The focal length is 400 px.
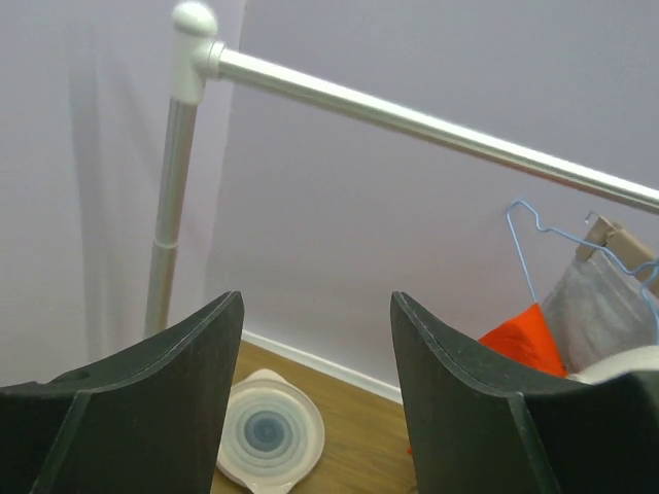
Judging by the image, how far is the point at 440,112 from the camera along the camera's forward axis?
21.64 inches

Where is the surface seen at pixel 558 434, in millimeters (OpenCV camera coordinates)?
(26, 21, 46)

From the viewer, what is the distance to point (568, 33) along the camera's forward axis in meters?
0.48

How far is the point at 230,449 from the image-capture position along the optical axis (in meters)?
0.61

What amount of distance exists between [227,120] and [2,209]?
37.5 cm

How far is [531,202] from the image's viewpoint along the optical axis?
589 mm

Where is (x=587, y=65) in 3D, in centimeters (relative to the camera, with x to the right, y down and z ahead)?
(31.5, -23.0, 49.2)

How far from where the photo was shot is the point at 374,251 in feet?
2.25

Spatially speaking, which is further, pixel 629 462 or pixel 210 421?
pixel 210 421

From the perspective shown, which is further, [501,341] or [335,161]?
[335,161]

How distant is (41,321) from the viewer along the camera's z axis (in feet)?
1.18

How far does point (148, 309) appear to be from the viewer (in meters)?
0.41

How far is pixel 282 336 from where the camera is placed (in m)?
0.83

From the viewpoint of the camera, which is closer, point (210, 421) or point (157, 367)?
point (157, 367)

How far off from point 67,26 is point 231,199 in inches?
16.42

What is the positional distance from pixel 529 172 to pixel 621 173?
0.33m

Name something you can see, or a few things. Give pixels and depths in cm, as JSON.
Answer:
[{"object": "pale ringed plate", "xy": [270, 432], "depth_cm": 64.8}]

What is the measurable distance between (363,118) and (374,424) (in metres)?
0.60
